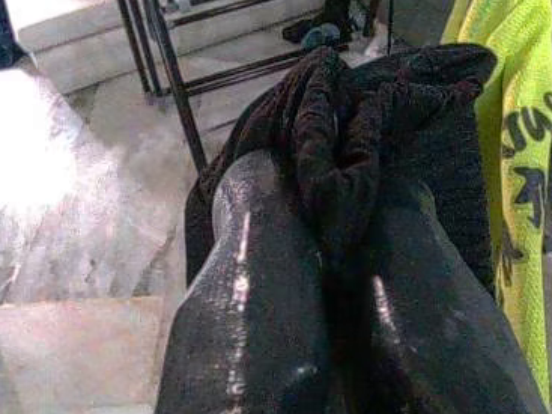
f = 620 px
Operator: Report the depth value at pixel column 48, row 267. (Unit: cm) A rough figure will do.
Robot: It's about 110 cm away.
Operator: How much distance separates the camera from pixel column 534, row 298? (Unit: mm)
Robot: Estimated at 246 mm.
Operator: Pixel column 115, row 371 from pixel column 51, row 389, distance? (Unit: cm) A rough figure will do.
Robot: I get 10 cm.
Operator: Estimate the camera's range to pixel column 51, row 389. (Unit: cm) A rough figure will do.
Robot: 94 cm or so.
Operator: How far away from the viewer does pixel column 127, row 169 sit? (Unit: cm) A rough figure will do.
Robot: Depth: 126 cm.
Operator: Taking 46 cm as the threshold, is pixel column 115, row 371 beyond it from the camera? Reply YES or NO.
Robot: YES.
